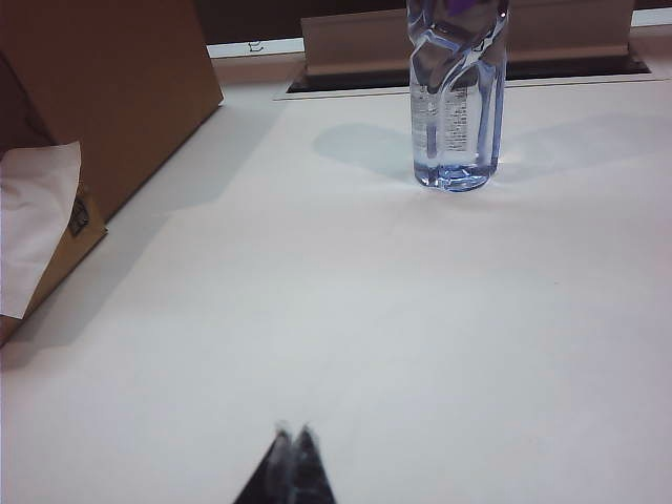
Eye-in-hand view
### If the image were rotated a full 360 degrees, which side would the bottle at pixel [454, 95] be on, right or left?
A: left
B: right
B

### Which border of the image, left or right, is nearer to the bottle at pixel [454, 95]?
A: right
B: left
A

